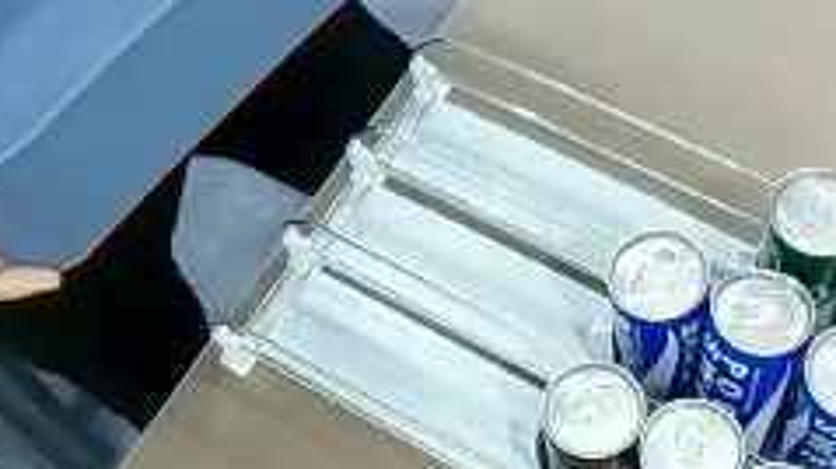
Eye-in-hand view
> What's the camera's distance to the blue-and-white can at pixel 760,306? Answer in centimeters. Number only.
59.3
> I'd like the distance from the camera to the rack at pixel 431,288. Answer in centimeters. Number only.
78.0
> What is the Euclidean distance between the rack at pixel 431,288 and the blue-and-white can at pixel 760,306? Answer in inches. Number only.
9.6
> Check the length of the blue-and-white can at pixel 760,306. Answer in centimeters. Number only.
7.4
